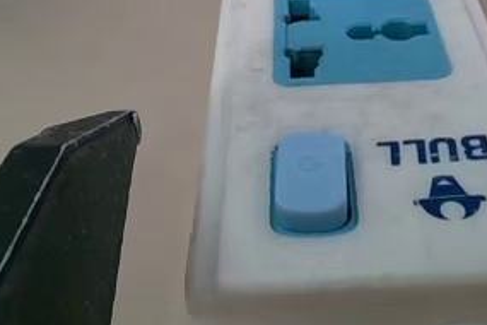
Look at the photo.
How much jaw opening does the blue switch require? About 0.5 inches.
